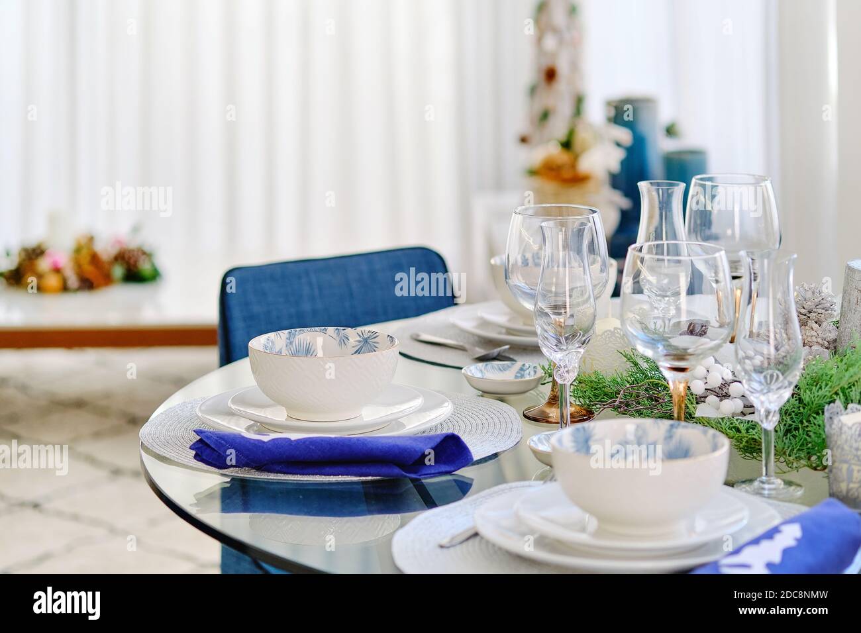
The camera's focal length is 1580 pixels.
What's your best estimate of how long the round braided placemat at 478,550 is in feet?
1.2
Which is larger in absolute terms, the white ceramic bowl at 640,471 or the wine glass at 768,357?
wine glass
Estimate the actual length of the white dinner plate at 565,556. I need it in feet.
0.8
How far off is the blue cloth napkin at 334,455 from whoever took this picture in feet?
5.2
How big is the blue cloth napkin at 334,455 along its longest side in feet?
0.9
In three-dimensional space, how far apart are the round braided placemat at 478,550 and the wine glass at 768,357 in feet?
1.1
